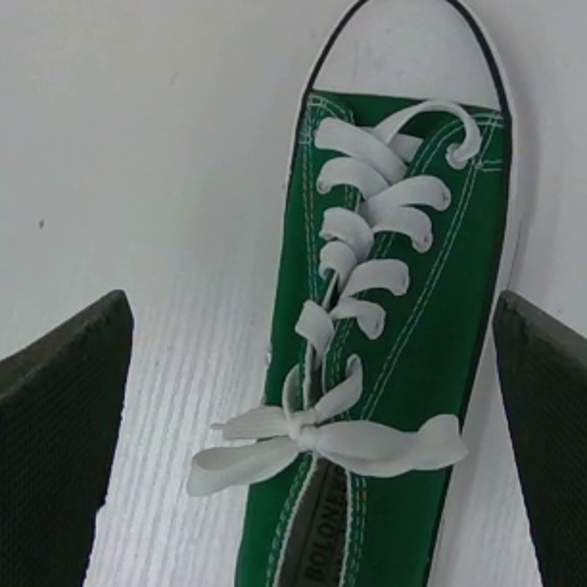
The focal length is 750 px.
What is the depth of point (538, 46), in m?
0.317
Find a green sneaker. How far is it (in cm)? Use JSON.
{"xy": [401, 227], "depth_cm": 24.9}
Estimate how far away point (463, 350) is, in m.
0.258
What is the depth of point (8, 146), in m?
0.343
